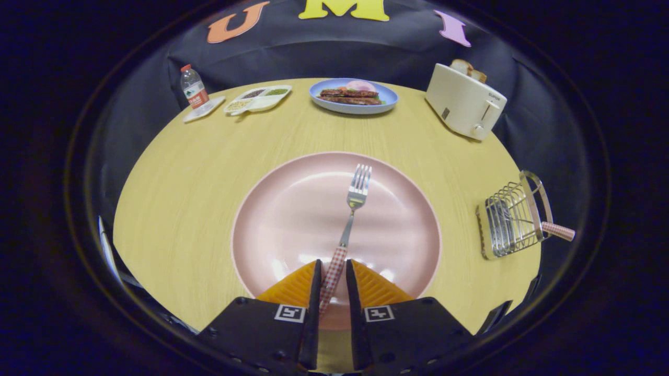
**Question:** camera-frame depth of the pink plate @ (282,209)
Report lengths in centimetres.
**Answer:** 16.8 cm

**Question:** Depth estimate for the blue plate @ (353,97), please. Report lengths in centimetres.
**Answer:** 28.5 cm

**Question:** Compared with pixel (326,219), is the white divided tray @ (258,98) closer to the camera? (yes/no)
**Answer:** No

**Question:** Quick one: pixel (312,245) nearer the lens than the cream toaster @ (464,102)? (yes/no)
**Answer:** Yes

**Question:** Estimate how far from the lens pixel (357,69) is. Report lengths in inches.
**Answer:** 18.2 in

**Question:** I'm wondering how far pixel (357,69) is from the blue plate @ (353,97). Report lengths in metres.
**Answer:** 0.357 m

